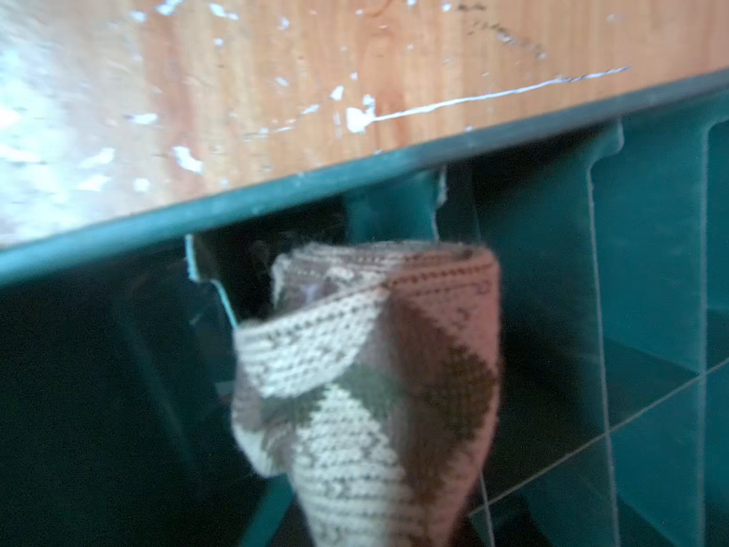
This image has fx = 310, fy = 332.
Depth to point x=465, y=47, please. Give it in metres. 0.152m.
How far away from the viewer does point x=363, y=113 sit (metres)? 0.145m.
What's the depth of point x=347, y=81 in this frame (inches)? 5.6in.
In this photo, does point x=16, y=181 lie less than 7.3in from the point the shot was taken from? Yes.
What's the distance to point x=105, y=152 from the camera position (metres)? 0.123m.
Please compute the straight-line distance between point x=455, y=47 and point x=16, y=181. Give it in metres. 0.194m.
